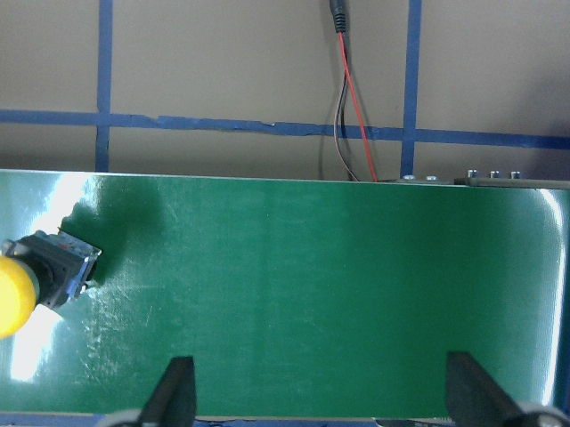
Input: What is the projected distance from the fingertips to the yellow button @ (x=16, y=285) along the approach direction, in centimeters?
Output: 3.6 centimeters
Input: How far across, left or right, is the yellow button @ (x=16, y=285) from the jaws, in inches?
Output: left by 5.5 inches
